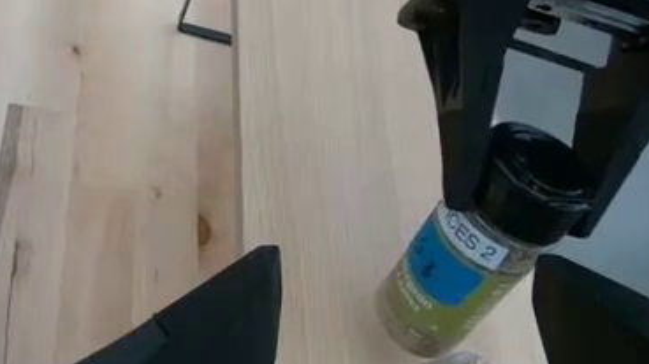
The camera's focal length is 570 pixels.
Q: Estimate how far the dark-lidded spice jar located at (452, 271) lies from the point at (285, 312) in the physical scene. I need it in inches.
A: ~3.5 in
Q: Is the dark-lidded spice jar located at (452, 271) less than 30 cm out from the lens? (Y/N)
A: Y
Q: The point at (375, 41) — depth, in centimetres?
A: ~38.9 cm
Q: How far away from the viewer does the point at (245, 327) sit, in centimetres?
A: ~8.1 cm
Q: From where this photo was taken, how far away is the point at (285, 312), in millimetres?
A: ~265 mm
